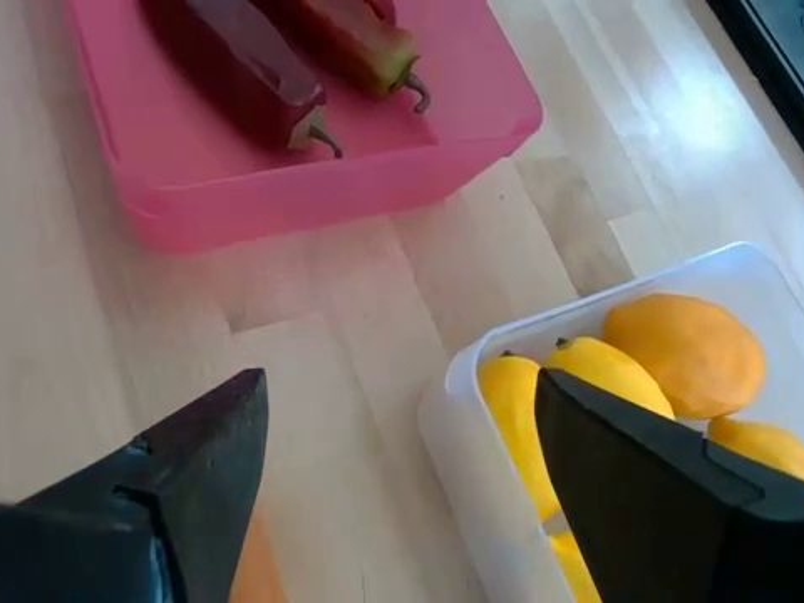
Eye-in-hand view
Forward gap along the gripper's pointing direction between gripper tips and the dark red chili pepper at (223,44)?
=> 17.9 cm
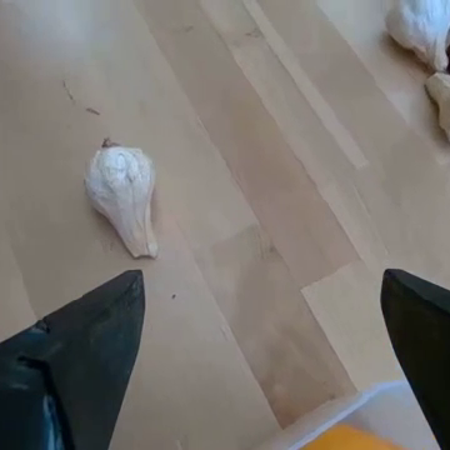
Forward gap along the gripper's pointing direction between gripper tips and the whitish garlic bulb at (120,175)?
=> 12.0 cm
